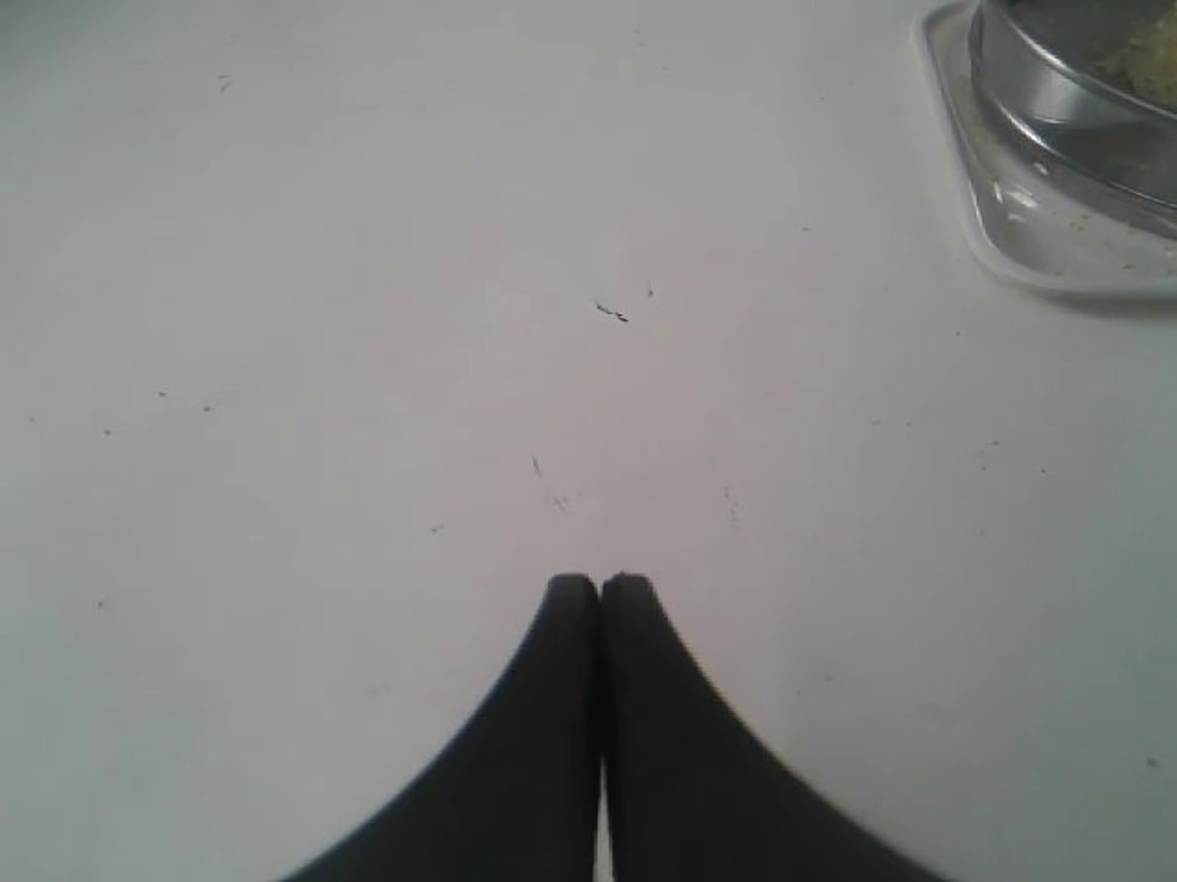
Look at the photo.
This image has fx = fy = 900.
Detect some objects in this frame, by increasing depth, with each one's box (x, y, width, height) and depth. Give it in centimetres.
1. metal bowl: [969, 0, 208, 237], 32.5 cm
2. clear plastic tray: [914, 4, 263, 297], 32.9 cm

